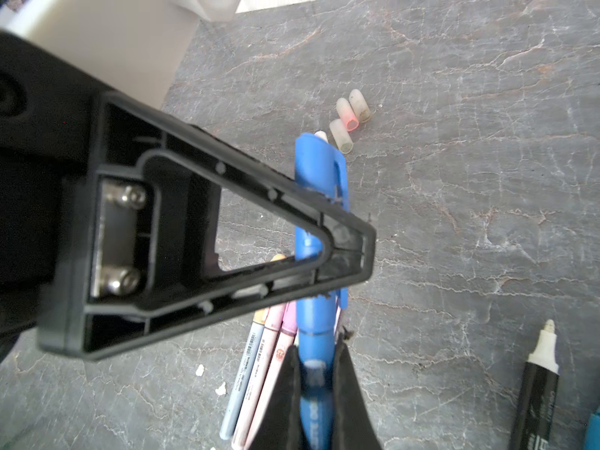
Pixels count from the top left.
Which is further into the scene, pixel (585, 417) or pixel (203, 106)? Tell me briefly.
Of pixel (585, 417) and pixel (203, 106), the camera is farther from pixel (203, 106).
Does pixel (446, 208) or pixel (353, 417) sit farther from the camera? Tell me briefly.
Between pixel (446, 208) and pixel (353, 417), the more distant from the lens is pixel (446, 208).
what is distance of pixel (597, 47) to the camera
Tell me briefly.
Pixel (597, 47) lies at roughly 7.8 inches from the camera.
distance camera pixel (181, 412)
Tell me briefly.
The distance from the camera to pixel (181, 412) is 9.3 inches.
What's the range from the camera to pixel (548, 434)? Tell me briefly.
Measured from the camera, pixel (548, 434) is 5.0 inches away.
